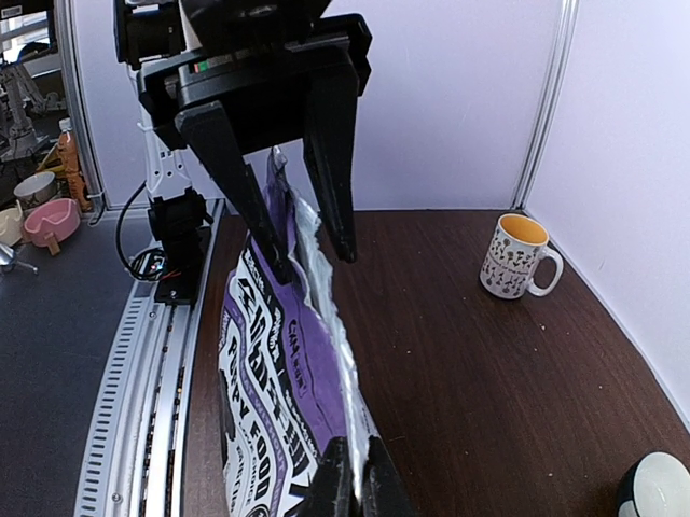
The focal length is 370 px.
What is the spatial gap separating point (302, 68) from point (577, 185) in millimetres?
752

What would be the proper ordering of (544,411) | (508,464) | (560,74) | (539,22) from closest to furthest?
(508,464) → (544,411) → (539,22) → (560,74)

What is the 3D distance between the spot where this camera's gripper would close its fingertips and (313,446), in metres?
0.057

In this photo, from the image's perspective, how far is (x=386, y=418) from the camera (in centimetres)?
40.1

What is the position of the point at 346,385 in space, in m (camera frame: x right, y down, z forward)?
(-0.001, 0.034, 0.093)

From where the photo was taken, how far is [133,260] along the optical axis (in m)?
0.580

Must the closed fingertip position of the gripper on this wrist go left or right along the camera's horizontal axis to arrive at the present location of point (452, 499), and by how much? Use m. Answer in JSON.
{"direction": "right", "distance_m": 0.107}

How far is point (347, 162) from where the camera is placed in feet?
0.461

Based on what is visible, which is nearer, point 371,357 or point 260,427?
point 260,427

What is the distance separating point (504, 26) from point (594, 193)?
39.5 cm

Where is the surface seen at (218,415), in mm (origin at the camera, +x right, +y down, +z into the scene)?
(-155, 187, 383)

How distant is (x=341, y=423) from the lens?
10.9cm

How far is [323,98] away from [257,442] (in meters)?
0.208

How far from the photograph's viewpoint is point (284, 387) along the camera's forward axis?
0.169 metres

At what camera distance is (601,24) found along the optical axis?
1.711 feet

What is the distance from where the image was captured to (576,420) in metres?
0.394

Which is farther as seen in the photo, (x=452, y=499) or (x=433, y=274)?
(x=433, y=274)

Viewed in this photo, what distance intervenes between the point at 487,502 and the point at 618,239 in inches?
21.06

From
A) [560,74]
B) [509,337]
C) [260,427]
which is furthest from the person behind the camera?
[560,74]

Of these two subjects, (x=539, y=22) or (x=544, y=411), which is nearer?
(x=544, y=411)

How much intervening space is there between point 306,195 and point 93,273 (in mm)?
455

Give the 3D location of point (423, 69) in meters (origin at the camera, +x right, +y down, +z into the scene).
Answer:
(0.146, -0.372, 0.657)

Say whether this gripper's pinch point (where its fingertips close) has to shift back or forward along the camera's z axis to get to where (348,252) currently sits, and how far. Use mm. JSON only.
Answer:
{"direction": "forward", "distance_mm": 56}

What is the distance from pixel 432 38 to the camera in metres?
0.618

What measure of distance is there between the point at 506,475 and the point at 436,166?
2.113ft

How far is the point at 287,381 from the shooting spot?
16.6cm

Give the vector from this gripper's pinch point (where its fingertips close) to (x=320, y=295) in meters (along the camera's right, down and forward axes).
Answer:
(-0.012, -0.041, 0.033)
